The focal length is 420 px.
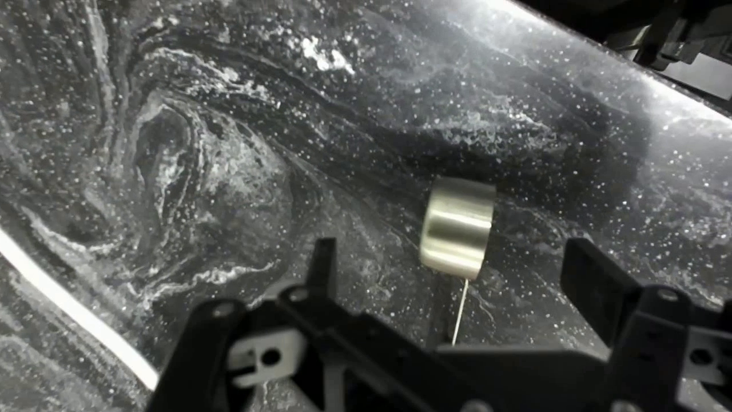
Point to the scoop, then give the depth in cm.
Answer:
[457, 229], 16.4 cm

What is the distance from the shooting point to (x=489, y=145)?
0.622 feet

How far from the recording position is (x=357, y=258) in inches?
8.66

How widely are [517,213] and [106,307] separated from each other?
254 mm

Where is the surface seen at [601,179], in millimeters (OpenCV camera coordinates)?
(102, -12, 184)

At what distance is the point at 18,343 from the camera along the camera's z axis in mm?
295

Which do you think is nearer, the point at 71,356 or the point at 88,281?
the point at 88,281

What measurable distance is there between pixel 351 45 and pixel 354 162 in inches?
2.10

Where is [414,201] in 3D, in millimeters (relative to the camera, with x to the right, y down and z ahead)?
(22, -3, 204)

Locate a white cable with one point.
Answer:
(74, 309)

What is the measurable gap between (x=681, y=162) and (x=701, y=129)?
15 millimetres

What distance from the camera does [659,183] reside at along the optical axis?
7.07 inches

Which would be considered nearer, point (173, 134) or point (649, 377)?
point (649, 377)

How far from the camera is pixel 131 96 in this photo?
0.724 feet

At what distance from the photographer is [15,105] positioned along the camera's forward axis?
0.24 metres

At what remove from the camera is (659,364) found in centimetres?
8.2

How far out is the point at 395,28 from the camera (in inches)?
7.21

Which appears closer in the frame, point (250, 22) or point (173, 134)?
point (250, 22)

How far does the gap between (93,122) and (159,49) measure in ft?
0.20
